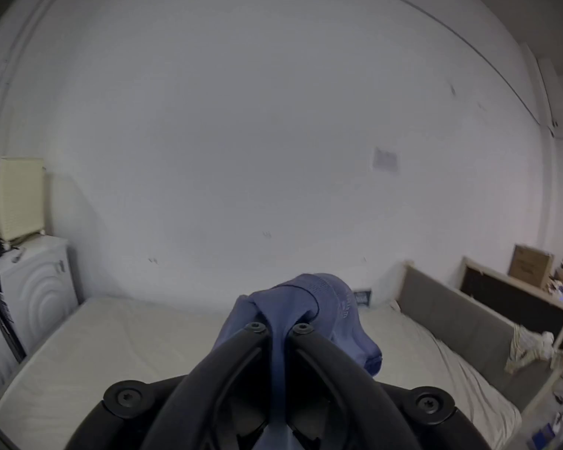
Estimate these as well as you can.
Input: camera to the point at (x=217, y=241) distance pls
Reply in plain English.
Output: It's 42.6 inches away.
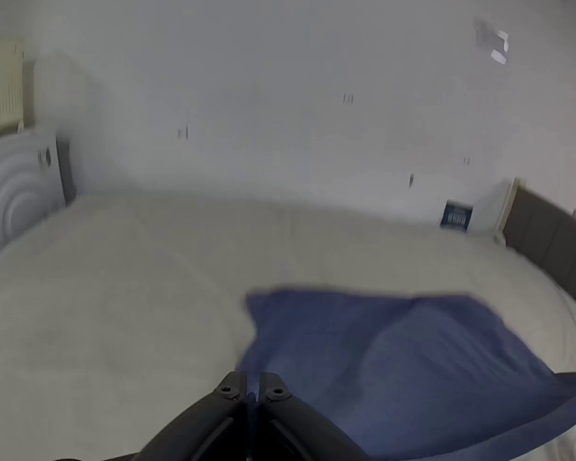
Input: camera to the point at (x=63, y=419) distance pls
Reply in plain English.
Output: It's 7.8 inches away.
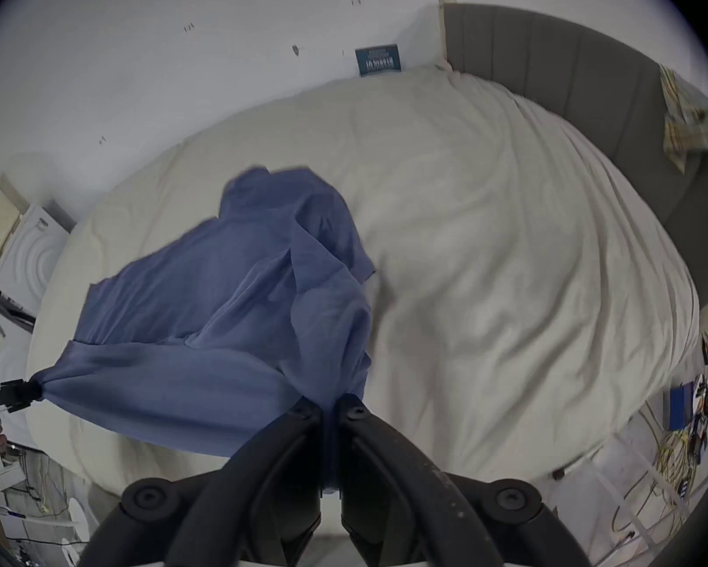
Input: camera to the point at (x=402, y=369) distance pls
Reply in plain English.
Output: It's 9.1 inches away.
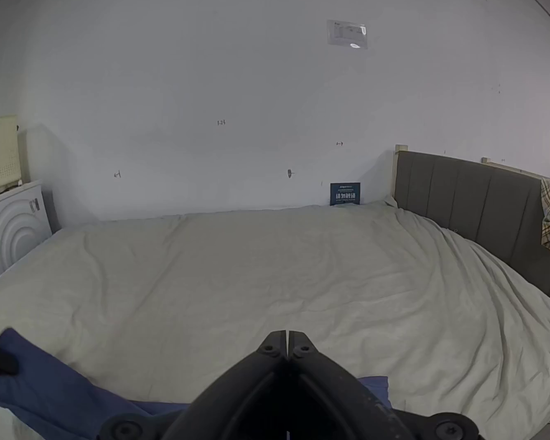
Input: camera to the point at (x=413, y=306) distance pls
Reply in plain English.
Output: It's 16.9 inches away.
